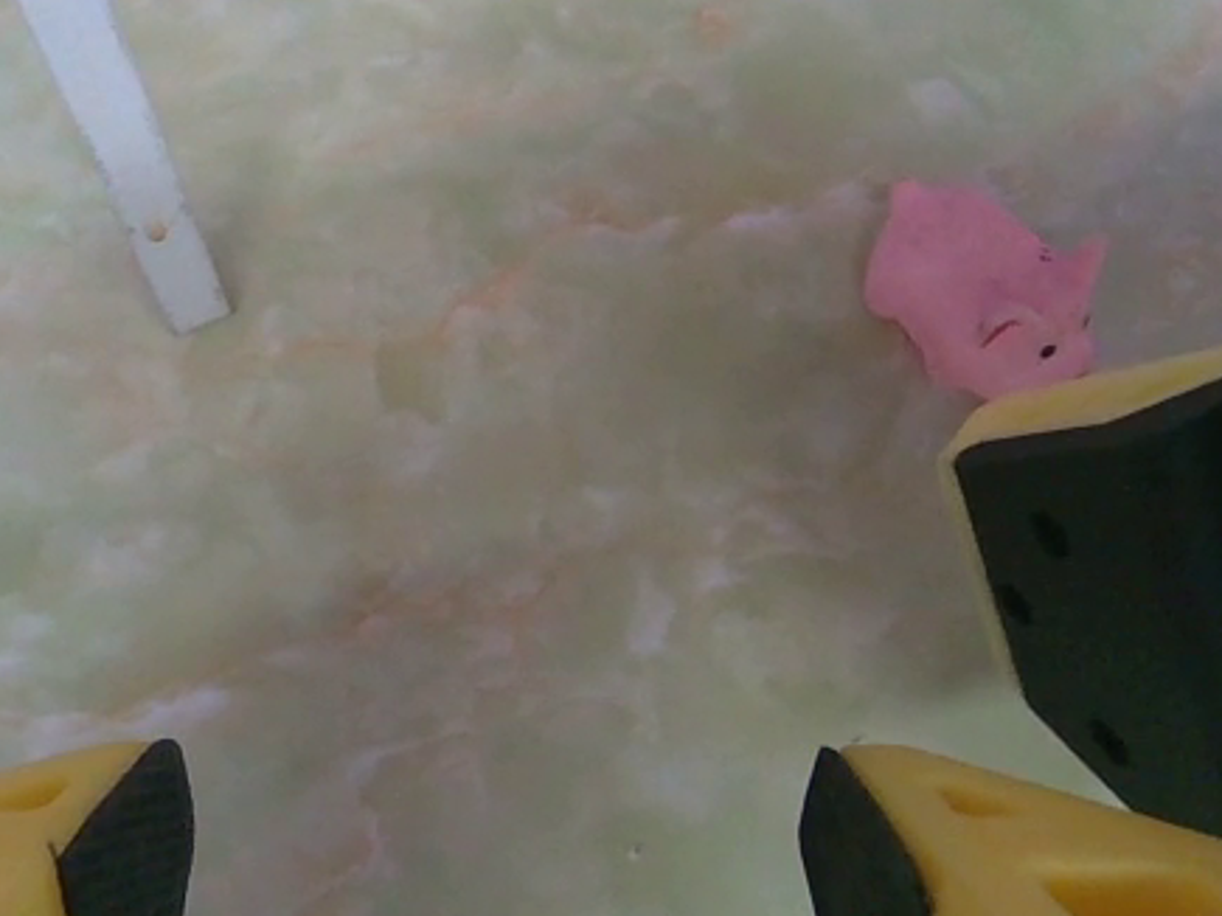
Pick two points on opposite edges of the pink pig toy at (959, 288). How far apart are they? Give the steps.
Physical span ~ 4.1 cm
Opposite edges: (872, 261), (1089, 330)
Span in the image = sqrt((1089 - 872)**2 + (330 - 261)**2) = 228 px
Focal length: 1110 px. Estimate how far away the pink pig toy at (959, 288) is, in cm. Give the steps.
Depth = focal length * physical span / span in the image = 1110 * 4.1 / 228 = 20.0 cm
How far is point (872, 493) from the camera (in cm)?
21.0
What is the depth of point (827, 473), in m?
0.212
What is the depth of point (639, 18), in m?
0.268
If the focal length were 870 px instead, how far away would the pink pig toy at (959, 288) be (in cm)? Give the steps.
Depth = focal length * physical span / span in the image = 870 * 4.1 / 228 = 15.6 cm
